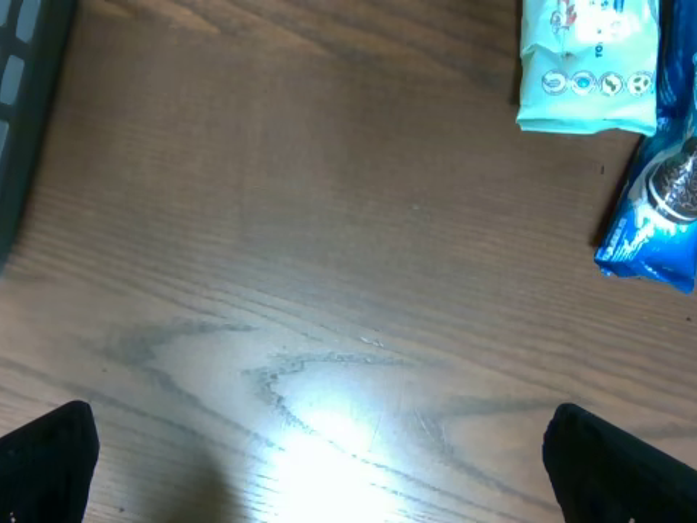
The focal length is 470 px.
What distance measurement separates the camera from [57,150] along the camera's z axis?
0.982 feet

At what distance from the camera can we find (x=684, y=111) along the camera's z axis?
26.6 cm

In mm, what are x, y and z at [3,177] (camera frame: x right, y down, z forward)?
(-207, -50, 267)

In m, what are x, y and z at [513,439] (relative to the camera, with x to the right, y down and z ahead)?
(0.106, 0.115, 0.312)

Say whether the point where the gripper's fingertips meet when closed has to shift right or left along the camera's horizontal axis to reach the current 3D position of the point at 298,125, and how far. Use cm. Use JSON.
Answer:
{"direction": "left", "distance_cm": 2.5}

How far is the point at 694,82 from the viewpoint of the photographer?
0.852ft

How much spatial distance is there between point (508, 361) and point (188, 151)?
0.247m

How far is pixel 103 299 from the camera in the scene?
30.6 centimetres

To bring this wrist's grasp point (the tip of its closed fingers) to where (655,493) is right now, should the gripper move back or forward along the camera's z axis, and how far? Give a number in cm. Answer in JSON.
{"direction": "back", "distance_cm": 2.5}

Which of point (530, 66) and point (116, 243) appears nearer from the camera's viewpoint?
point (530, 66)

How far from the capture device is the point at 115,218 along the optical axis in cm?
30.2

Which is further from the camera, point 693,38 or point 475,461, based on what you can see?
point 475,461

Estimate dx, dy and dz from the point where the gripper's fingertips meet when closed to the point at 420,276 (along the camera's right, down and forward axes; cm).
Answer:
(5.3, -2.4, 21.1)

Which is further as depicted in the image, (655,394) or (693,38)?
(655,394)

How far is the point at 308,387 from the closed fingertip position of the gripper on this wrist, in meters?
0.221

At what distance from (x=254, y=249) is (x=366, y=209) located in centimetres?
7.6

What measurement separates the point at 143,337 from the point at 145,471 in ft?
0.306

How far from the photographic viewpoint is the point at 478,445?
0.312 meters

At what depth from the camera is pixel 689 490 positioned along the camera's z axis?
0.214ft

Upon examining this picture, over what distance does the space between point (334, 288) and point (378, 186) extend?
0.071 meters

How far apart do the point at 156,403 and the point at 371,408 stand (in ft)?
0.474

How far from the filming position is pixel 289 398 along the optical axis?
0.310 metres

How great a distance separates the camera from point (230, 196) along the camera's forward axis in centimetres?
30.2

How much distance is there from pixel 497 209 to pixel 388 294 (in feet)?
0.284

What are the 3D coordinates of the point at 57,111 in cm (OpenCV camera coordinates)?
(-19.3, -10.0, 29.8)
